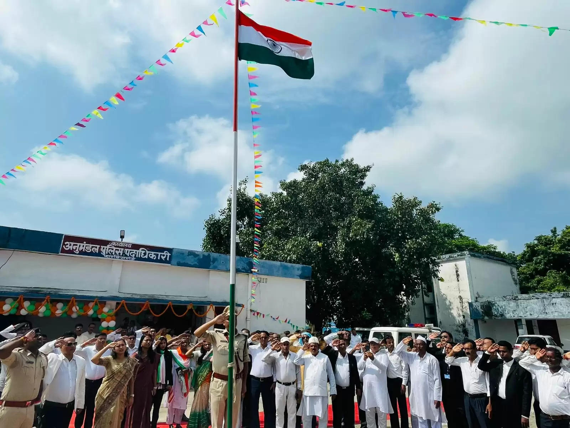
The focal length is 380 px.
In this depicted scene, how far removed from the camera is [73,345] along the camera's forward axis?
18.4ft

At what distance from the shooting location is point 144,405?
5824mm

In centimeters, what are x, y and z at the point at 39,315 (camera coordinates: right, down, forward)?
(-681, 279, 1051)

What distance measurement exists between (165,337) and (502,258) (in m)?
24.8

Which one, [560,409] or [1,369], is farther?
[1,369]

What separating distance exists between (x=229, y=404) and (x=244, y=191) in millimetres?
17704

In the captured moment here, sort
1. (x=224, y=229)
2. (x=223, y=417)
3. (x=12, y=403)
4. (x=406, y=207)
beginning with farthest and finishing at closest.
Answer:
(x=224, y=229) → (x=406, y=207) → (x=223, y=417) → (x=12, y=403)

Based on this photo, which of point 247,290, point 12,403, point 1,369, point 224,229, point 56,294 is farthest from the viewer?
point 224,229

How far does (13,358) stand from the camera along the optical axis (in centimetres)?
441

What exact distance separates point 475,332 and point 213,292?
17067 mm

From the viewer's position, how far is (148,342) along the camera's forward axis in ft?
19.7

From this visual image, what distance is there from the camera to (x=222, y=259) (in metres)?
13.9

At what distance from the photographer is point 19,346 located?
424 centimetres

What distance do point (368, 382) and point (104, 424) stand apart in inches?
167

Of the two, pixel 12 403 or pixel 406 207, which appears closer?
pixel 12 403

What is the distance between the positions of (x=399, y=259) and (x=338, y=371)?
10974mm

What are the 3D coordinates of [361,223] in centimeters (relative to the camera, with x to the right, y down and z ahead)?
(331, 41, 1644)

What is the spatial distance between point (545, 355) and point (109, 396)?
5.73 m

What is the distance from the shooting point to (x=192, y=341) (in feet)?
41.0

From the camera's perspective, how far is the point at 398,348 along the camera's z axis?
697 centimetres

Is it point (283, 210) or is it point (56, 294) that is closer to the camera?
point (56, 294)

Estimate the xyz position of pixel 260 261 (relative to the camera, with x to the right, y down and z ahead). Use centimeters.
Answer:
(-92, 179, 1429)

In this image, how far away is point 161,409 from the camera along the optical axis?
337 inches
